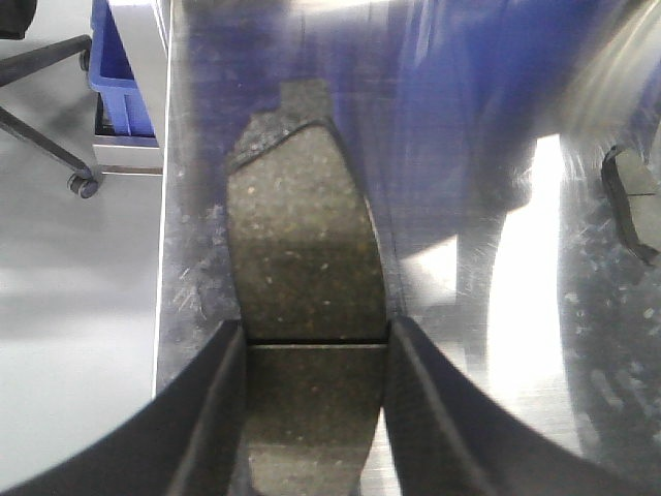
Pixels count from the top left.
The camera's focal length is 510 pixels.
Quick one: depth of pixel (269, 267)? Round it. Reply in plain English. Seen from the camera, pixel (269, 267) lies at a depth of 11 cm.
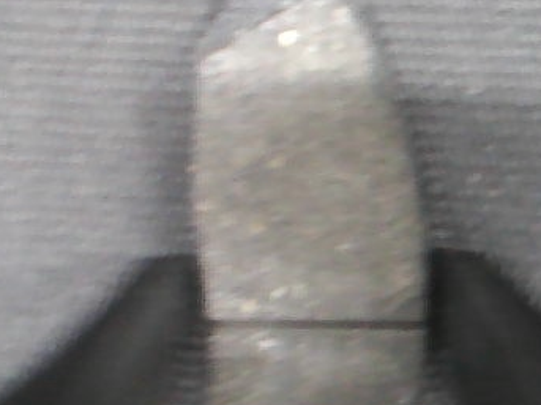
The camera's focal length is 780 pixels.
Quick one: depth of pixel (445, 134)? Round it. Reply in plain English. Seen from the camera, pixel (445, 134) lies at a depth of 13 cm.
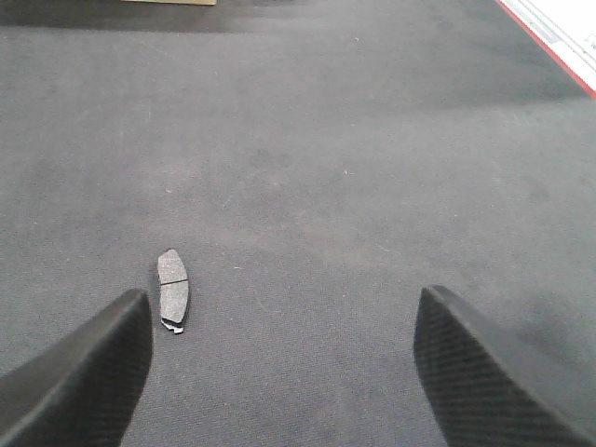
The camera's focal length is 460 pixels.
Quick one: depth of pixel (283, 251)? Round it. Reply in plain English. Seen from the camera, pixel (283, 251) lies at a depth of 62 cm.
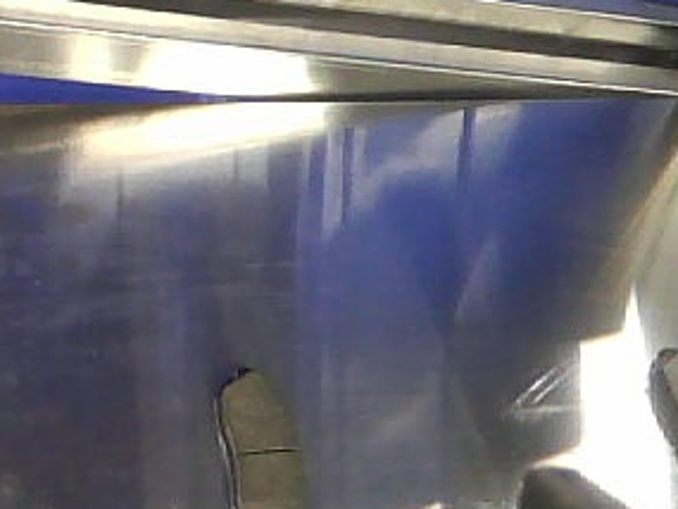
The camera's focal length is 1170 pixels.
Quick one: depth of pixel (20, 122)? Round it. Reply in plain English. Seen from the camera, pixel (20, 122) lies at a depth of 70 cm.
